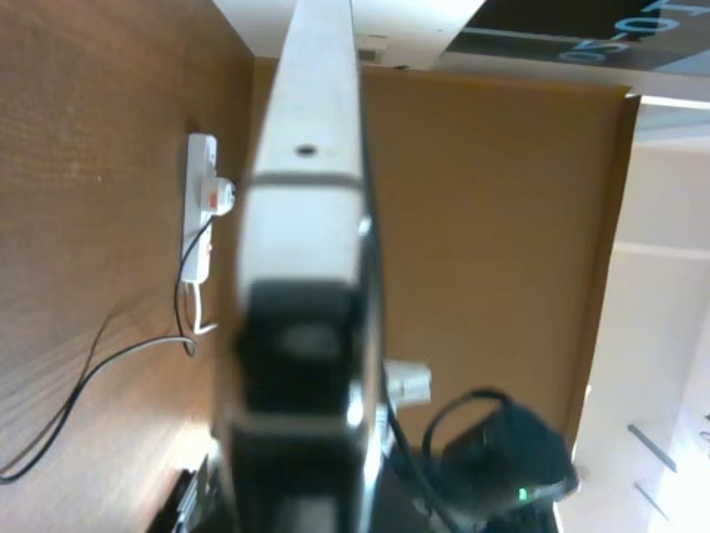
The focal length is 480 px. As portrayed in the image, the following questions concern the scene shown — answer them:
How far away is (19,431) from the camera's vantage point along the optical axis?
1.084ft

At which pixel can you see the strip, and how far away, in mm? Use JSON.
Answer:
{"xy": [197, 245], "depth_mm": 654}

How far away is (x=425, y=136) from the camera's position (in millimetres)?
1005

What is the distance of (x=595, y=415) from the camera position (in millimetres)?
2758

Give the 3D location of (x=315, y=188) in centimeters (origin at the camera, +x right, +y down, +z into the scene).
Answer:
(-0.5, -1.1, 6.5)

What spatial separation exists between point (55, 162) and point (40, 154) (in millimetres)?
19

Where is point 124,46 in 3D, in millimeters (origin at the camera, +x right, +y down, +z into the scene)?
(-212, -202, 427)

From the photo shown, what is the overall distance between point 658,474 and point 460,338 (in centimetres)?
250.3

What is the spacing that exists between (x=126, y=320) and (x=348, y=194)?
0.497m

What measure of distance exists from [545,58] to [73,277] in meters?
0.980

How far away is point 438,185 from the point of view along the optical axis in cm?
101.2

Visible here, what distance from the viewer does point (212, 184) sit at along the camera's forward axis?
634mm

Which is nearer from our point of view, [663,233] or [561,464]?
[561,464]

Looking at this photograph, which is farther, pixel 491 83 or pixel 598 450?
pixel 598 450

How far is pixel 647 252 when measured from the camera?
8.470 feet

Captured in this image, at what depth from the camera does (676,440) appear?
2663 mm

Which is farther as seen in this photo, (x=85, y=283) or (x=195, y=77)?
(x=195, y=77)

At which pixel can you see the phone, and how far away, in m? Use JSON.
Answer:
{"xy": [303, 193], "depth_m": 0.065}

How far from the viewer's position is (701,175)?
7.512 feet
